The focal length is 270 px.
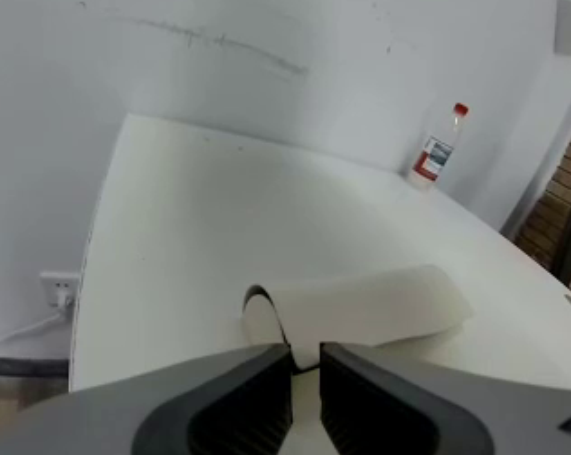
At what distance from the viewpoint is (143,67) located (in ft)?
1.113

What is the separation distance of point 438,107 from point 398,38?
9.78 inches

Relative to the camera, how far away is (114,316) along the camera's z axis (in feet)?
0.434

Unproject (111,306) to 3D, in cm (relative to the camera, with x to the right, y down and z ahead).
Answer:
(-9.5, 4.5, 13.6)

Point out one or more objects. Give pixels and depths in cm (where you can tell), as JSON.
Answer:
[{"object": "case", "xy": [362, 304]}, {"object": "small bottle", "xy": [443, 147], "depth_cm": 55.8}]

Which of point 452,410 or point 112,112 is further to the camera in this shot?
point 112,112

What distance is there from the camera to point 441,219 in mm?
495

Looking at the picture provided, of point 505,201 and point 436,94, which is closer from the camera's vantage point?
point 436,94

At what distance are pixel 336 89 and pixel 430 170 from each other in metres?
0.302

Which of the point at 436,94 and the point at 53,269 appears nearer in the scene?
the point at 53,269

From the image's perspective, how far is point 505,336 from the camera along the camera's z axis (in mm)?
236

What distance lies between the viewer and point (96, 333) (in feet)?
0.396

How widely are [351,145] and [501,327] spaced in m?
0.459

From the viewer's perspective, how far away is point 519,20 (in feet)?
1.792

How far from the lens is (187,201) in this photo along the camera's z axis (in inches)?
9.59

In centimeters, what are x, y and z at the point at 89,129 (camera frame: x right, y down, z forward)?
(-30.6, -14.4, 35.7)

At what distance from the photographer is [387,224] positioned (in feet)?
1.215

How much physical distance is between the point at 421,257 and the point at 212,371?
0.305 m
